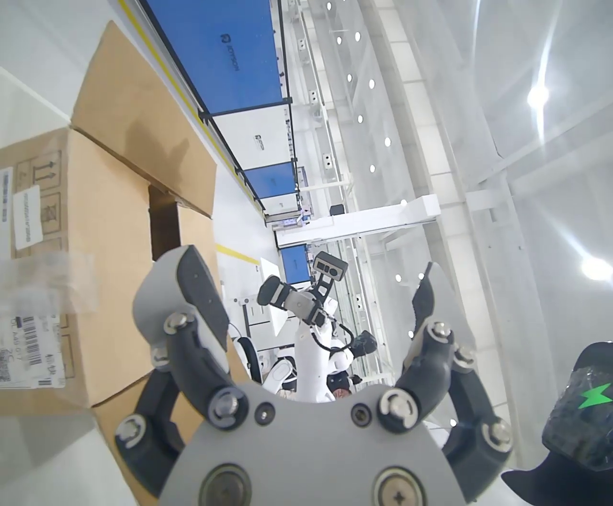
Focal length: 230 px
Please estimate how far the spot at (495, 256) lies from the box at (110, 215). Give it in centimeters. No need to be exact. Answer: 573 centimeters
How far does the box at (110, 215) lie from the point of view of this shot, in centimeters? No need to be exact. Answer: 22 centimeters
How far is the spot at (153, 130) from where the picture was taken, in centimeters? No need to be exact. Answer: 27 centimeters
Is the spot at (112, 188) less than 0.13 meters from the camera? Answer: No
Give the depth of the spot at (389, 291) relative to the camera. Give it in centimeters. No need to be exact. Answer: 674 centimeters
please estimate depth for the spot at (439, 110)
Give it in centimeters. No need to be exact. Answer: 481 centimeters
